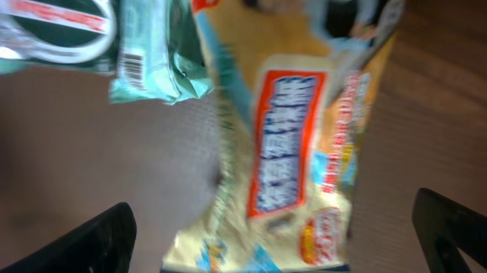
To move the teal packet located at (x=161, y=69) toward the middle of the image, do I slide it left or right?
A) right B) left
A
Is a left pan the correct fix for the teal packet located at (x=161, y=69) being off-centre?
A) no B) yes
B
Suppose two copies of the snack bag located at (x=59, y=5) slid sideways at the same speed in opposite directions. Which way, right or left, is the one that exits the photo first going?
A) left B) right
A
